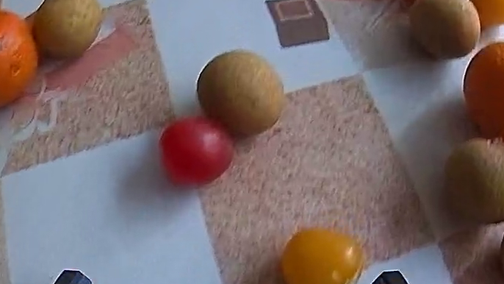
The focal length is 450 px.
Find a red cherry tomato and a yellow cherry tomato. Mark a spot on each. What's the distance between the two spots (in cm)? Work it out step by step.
Red cherry tomato: at (195, 147), depth ≈ 12.5 cm
Yellow cherry tomato: at (322, 263), depth ≈ 11.1 cm
Difference in the image plane ≈ 4.4 cm
Depth difference = 12.5 − 11.1 = 1.4 cm
Total distance = √(difference in the image plane² + depth difference²) = √(4.4² + 1.4²) = 4.6 cm
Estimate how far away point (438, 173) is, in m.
0.137
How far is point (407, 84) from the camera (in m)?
0.151
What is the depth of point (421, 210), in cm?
13.2
